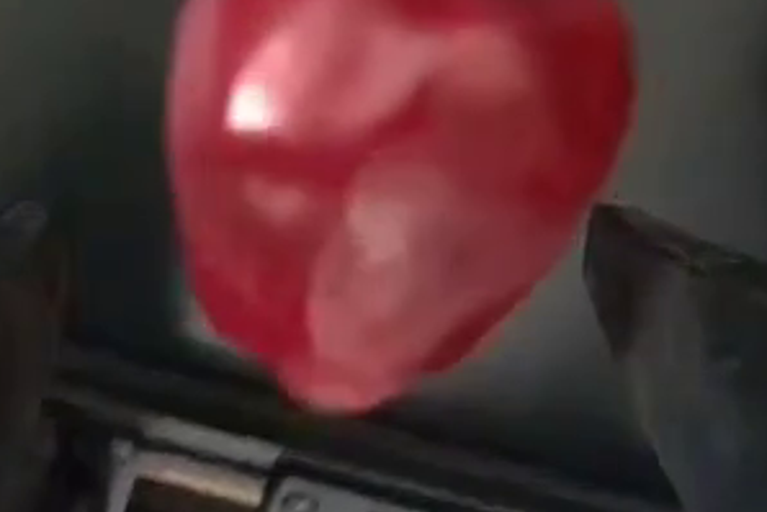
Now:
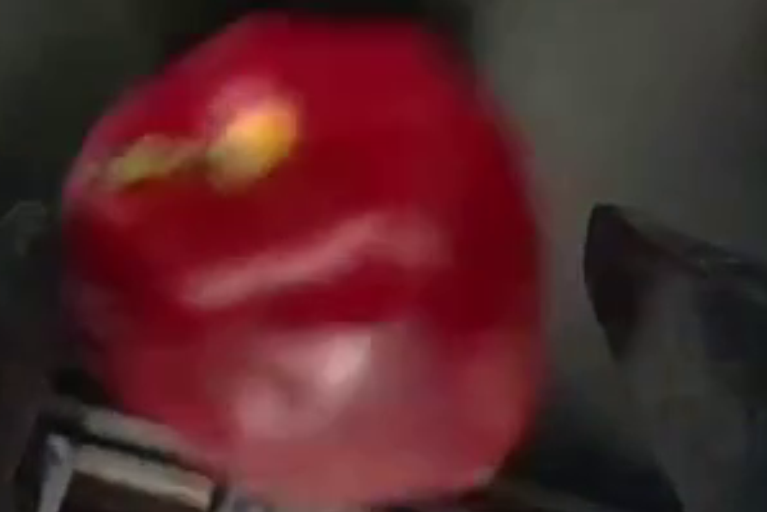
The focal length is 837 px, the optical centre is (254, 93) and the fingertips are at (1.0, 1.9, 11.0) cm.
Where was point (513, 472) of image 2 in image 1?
[537, 464]
